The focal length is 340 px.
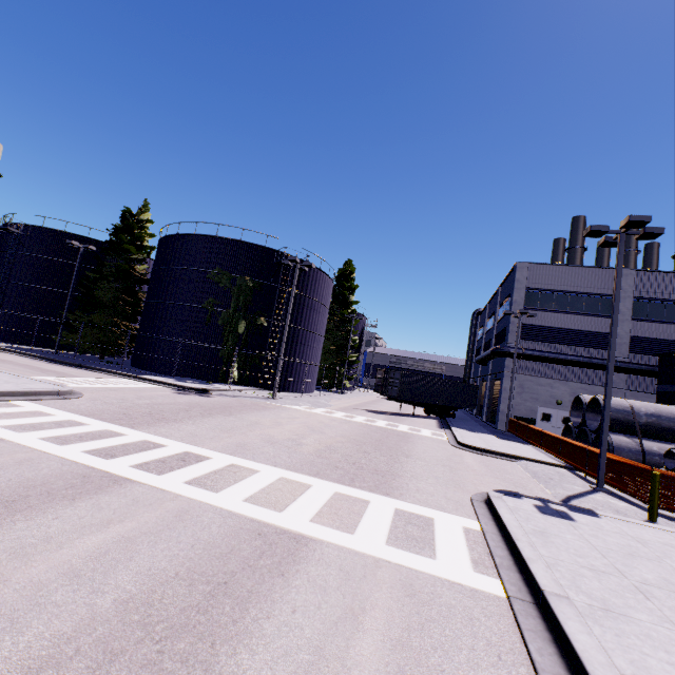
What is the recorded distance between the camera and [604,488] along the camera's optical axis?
1235 cm

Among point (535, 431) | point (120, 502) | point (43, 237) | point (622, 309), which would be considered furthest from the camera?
point (43, 237)

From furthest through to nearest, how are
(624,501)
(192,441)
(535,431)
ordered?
(535,431), (624,501), (192,441)

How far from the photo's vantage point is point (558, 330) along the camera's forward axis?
95.4 feet

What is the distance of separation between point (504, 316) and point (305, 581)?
34.2m

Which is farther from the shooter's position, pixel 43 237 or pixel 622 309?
pixel 43 237

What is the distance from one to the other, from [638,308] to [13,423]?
3875 centimetres

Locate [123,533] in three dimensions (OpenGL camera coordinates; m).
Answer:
(-3.04, -2.78, -4.80)

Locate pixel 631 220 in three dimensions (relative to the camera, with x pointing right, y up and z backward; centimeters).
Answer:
(1071, 425, -1230)

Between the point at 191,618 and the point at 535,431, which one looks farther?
the point at 535,431

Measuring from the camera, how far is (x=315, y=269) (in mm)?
32656

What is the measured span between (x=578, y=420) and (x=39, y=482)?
2474 centimetres

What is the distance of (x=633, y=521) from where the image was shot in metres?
8.53

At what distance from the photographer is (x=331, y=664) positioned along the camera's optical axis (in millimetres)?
3227

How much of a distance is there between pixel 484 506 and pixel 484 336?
133 feet

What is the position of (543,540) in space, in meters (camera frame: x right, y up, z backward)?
(3.92, -3.86, -6.41)

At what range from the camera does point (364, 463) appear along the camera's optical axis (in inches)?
428

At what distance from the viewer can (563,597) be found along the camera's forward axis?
454cm

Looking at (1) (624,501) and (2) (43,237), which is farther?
(2) (43,237)

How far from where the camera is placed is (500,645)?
385cm

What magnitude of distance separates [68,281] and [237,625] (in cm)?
4236

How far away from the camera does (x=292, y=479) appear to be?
27.0 ft

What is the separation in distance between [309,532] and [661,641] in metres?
4.66
